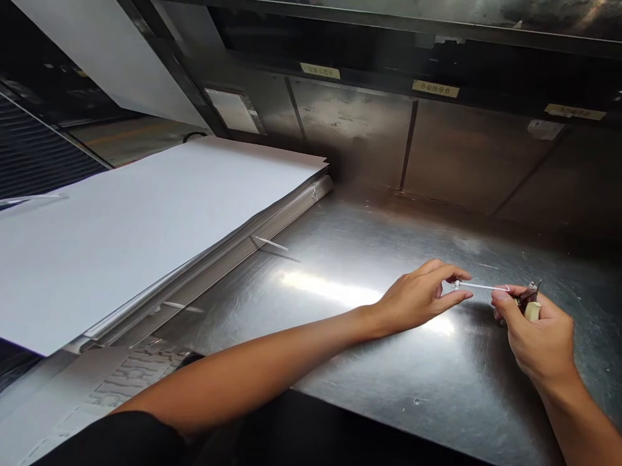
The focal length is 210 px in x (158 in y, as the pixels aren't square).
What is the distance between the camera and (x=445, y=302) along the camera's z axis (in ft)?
0.733

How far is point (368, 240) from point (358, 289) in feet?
0.446

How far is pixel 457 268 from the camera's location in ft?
0.749

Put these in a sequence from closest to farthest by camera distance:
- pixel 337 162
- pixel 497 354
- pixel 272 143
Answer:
pixel 497 354
pixel 337 162
pixel 272 143

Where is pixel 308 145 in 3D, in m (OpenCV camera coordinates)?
(-0.002, -0.288, 0.552)

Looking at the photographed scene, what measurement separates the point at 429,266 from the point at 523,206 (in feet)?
1.246

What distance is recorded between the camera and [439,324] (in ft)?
0.907

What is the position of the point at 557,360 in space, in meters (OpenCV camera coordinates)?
(0.246, 0.183, 0.137)

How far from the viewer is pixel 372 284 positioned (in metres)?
0.351

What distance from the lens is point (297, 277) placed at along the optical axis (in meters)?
0.403

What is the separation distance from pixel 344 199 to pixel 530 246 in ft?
1.546

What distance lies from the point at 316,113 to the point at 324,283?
45.4cm

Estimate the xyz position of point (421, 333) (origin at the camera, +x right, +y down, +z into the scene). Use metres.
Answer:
(0.159, 0.206, 0.277)

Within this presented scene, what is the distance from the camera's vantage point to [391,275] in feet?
1.156

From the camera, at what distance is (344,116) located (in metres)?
0.424

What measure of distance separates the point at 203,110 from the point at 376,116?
464mm

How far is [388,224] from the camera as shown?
1.461 ft

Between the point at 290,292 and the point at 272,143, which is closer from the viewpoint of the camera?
the point at 290,292

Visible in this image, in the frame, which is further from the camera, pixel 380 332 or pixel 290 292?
pixel 290 292

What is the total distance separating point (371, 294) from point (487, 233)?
1.068ft

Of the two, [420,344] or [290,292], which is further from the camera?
[290,292]

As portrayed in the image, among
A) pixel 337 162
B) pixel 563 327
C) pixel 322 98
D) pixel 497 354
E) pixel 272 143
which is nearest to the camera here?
pixel 563 327

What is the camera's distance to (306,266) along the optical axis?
0.414m
